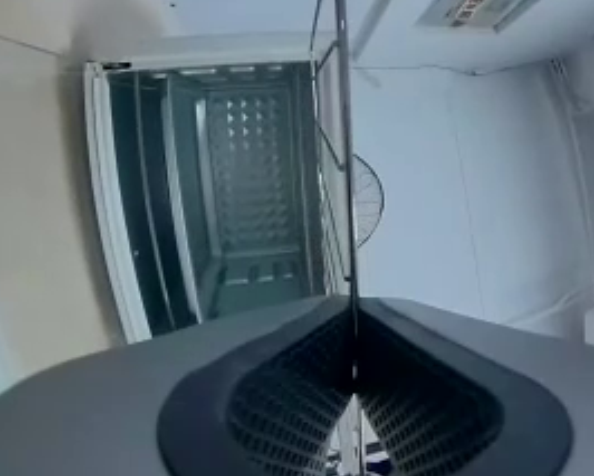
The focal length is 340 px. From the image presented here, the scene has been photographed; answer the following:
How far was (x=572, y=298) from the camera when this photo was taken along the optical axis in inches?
81.30

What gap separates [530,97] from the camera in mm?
1968

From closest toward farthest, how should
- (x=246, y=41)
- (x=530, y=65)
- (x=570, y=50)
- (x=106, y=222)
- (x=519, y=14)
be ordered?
1. (x=246, y=41)
2. (x=106, y=222)
3. (x=519, y=14)
4. (x=570, y=50)
5. (x=530, y=65)

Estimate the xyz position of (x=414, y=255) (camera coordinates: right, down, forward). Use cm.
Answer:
(70.3, 13.2, 202.2)

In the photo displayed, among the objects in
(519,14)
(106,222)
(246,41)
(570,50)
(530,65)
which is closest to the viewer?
(246,41)

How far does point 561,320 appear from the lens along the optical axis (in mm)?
2106

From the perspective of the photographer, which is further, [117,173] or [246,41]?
[117,173]

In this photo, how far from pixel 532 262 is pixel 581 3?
1.728 meters

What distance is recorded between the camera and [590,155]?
184.5 cm

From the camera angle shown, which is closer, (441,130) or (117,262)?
(117,262)

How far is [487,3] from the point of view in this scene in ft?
3.912

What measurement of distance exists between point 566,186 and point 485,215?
30.30 inches

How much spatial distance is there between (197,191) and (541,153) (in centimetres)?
246.8

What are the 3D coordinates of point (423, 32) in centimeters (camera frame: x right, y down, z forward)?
(65.7, -106.1, 145.0)

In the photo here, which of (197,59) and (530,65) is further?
(530,65)

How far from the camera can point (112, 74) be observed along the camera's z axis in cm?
29.6

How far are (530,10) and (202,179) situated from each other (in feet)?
5.871

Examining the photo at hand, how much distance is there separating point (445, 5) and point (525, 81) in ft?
4.125

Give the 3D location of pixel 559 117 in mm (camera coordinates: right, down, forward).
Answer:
(1994, -797, 1966)

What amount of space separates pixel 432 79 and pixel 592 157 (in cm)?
136.9

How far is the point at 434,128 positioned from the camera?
196.0 cm

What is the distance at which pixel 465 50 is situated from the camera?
1.653m

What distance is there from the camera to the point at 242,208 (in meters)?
0.608
